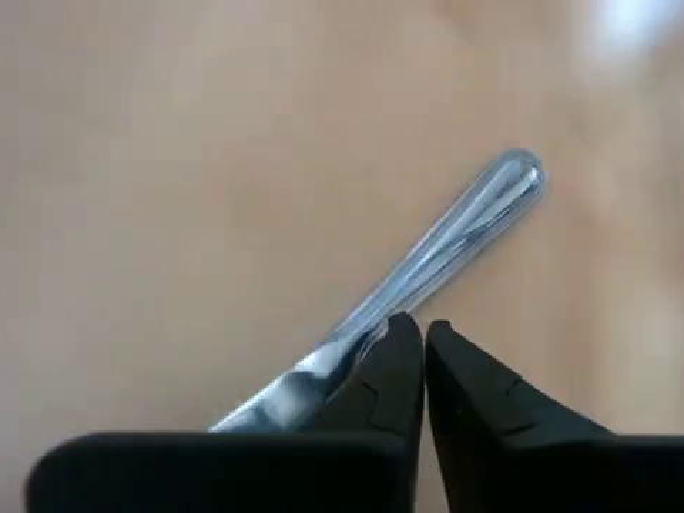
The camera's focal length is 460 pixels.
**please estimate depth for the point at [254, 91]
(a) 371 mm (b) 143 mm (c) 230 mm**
(b) 143 mm

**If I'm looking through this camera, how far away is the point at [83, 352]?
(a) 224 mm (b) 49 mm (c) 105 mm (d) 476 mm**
(c) 105 mm

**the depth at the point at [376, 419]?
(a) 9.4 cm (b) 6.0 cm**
(b) 6.0 cm

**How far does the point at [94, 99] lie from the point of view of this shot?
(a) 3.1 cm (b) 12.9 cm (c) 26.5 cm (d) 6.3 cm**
(b) 12.9 cm

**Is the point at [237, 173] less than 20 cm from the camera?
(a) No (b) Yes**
(b) Yes

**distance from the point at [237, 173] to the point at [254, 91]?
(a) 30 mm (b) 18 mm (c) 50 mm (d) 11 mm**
(a) 30 mm

